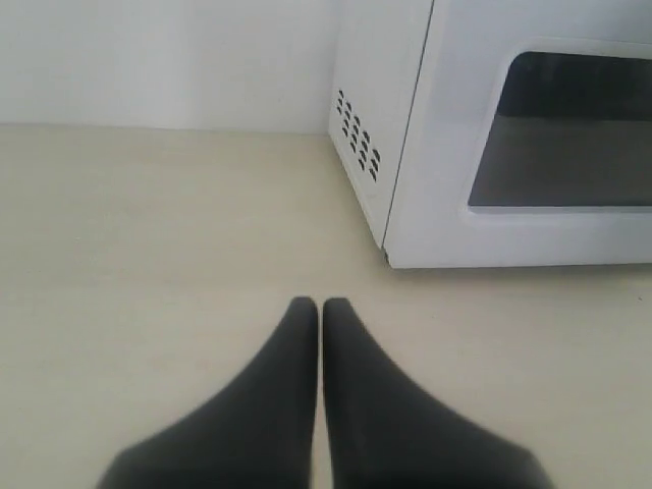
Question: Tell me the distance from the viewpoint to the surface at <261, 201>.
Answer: 0.528 m

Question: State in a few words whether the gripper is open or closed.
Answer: Closed, or very nearly so.

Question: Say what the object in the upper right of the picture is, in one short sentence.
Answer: It looks like a white microwave or similar box-shaped appliance with a dark window.

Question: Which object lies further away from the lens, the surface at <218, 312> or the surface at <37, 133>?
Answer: the surface at <37, 133>

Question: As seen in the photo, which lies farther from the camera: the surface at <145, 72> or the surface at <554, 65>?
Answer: the surface at <145, 72>

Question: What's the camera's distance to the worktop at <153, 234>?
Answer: 0.459 m

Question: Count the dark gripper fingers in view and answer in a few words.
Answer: Two dark fingers.

